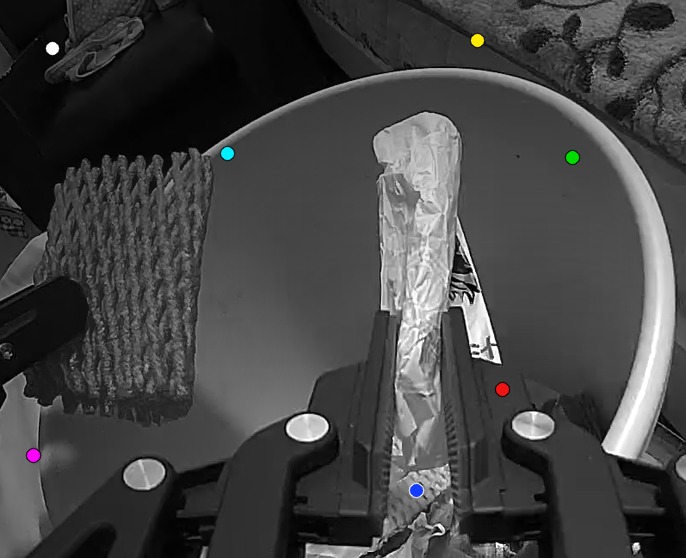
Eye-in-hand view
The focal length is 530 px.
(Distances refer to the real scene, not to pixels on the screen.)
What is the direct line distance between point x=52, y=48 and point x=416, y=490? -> roughly 168 cm
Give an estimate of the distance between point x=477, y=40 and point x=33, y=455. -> roughly 37 cm
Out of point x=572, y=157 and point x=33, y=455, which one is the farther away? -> point x=33, y=455
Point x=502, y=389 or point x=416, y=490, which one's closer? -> point x=502, y=389
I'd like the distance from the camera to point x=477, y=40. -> roughly 32 cm
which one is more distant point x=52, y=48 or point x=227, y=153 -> point x=52, y=48
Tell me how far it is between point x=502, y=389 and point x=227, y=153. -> roughly 19 cm
